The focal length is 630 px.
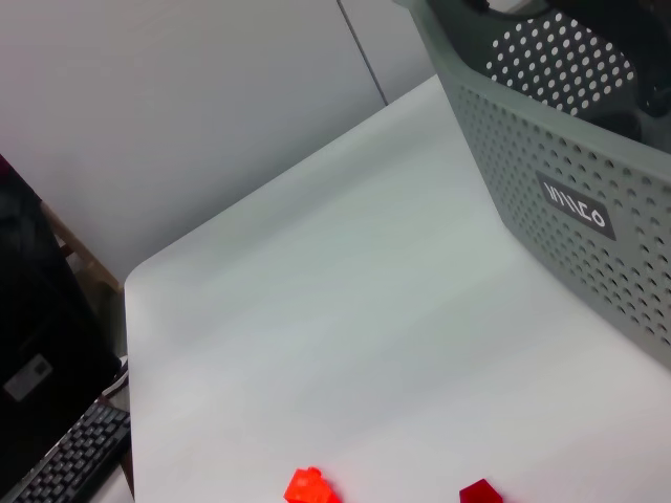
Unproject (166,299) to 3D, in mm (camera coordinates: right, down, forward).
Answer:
(-175, 44, 633)

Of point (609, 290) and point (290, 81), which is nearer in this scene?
point (609, 290)

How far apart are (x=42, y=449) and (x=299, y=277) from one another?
0.407 m

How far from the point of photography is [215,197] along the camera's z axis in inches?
29.60

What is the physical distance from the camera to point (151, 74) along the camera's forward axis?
66.8 cm

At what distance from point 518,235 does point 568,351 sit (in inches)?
3.83

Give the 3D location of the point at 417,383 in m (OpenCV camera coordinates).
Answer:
(0.048, 0.081, 0.401)

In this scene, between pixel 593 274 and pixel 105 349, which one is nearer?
pixel 593 274

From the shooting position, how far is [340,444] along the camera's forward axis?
393 millimetres

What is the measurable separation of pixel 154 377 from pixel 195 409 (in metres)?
0.074

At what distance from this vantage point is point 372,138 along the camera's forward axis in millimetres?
687

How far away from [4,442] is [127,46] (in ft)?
1.460

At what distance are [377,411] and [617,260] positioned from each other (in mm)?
174

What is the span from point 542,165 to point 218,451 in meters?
0.286

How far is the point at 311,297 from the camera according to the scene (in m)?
0.522

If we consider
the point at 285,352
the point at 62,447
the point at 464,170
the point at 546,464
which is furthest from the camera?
the point at 62,447

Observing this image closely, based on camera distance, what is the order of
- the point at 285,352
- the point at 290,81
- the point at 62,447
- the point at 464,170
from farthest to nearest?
the point at 62,447 > the point at 290,81 > the point at 464,170 > the point at 285,352

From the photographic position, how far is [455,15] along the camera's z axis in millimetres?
421

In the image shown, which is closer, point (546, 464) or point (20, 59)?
point (546, 464)

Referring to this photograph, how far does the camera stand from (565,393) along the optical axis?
34.7cm

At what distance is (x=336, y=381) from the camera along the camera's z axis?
1.426ft

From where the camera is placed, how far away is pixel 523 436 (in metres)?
0.339

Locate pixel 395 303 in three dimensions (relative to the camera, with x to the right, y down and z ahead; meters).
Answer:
(0.040, 0.036, 0.467)
